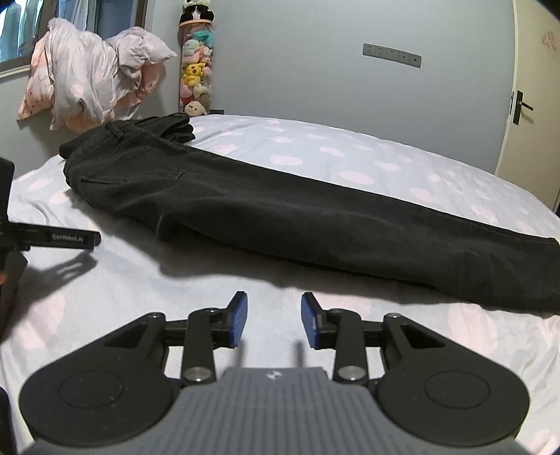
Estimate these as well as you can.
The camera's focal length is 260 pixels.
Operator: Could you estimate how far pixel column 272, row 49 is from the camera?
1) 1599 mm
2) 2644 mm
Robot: 1) 1599 mm
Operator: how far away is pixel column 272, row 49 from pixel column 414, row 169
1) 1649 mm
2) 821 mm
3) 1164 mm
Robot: 1) 1649 mm
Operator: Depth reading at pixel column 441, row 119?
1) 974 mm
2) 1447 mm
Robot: 2) 1447 mm
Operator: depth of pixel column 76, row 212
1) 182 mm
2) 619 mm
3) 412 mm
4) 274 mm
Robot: 4) 274 mm
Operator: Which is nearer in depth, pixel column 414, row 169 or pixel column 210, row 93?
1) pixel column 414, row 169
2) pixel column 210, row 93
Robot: 1) pixel column 414, row 169
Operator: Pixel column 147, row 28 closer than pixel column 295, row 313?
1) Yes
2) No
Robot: 2) No
